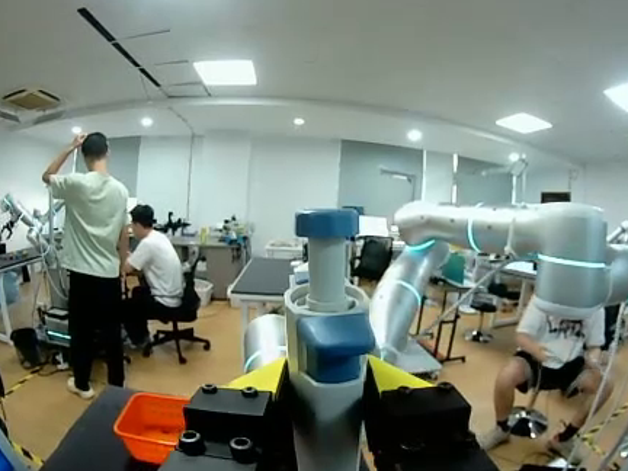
[request] I want to know how far the spot at pixel (144, 25) is from the camera. I need it in meters.
[reply] 1.68
[request] Camera distance of the spot at pixel (147, 368) in meters?
[reply] 2.00
[request] Tell me how far into the scene the spot at pixel (127, 87) sits, measured from the camera. I need it in meters.
[reply] 2.84
[request] Estimate the camera's range to the spot at pixel (426, 89). I need it in meters.
[reply] 3.00
[request] What's the length of the vector from the spot at pixel (416, 13) to the spot at pixel (438, 141) in meters?
[reply] 3.55
[request] Could you estimate how far the spot at pixel (416, 13) is from the camera in meters?
[reply] 1.64
[request] In the actual world, the spot at pixel (144, 25) is how far from the spot at pixel (147, 368) in meters?
[reply] 2.65
[request] Taking depth into account, what's the distance between the spot at pixel (426, 89) and the spot at pixel (127, 87) in meters?
[reply] 3.45
